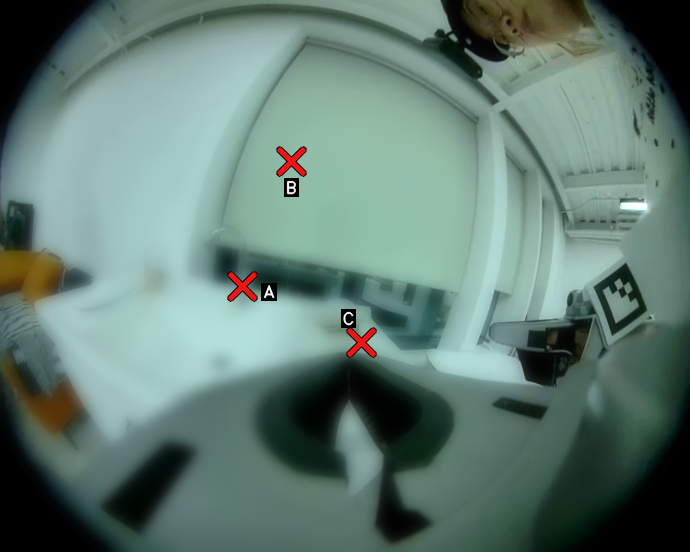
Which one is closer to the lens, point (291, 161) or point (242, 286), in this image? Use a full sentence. When point (291, 161) and point (242, 286) are compared by distance to the camera, the closer is point (242, 286).
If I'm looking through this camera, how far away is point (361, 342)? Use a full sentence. Along the camera's viewing axis, point (361, 342) is 48.8 cm out.
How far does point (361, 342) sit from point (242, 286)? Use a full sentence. The direct distance between point (242, 286) and point (361, 342) works out to 41.9 cm.
